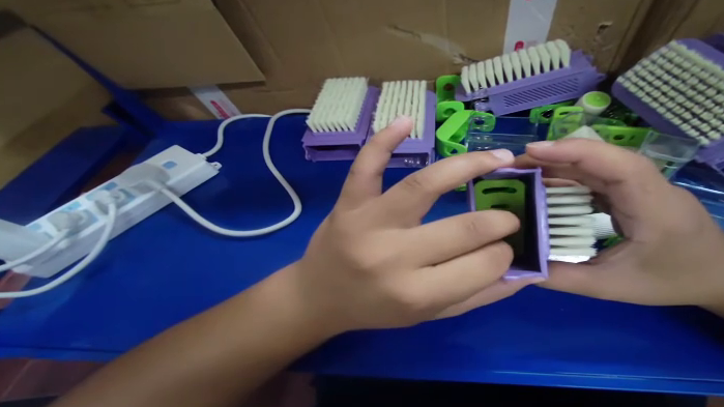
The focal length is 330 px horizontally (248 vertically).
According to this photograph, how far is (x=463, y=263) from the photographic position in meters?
0.131

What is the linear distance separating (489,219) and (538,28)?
34.3 centimetres

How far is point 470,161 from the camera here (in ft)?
0.452

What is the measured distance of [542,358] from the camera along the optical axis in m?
0.198

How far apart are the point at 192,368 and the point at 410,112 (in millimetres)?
320

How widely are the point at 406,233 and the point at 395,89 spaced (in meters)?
0.297

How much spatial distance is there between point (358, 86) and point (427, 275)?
340 millimetres

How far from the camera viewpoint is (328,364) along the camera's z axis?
0.680 ft

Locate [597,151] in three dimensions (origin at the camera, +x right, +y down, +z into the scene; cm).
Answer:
(9.8, -2.9, 12.5)

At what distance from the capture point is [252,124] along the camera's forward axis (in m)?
0.493

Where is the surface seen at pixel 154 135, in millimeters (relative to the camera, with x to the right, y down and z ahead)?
(-286, -126, 513)

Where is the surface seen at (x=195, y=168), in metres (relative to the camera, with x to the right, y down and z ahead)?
(-0.182, -0.051, 0.402)

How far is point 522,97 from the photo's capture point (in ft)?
1.102

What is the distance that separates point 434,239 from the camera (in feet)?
0.429

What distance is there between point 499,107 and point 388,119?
0.424ft

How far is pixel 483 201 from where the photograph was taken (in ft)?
0.571

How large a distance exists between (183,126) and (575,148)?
519 millimetres

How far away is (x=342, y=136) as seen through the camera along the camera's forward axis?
0.362 meters
